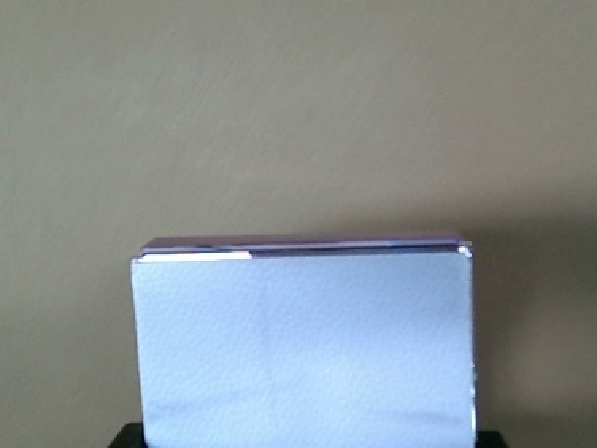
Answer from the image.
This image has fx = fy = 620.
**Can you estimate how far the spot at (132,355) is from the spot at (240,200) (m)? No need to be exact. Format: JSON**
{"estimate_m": 0.05}

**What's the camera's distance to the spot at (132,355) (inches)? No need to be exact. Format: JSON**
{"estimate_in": 7}

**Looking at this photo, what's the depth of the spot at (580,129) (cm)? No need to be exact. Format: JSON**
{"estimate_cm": 15}

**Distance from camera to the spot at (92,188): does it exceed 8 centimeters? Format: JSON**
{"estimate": true}

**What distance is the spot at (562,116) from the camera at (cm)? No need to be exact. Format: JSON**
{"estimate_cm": 15}

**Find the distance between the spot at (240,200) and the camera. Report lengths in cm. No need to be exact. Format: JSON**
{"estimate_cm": 17}

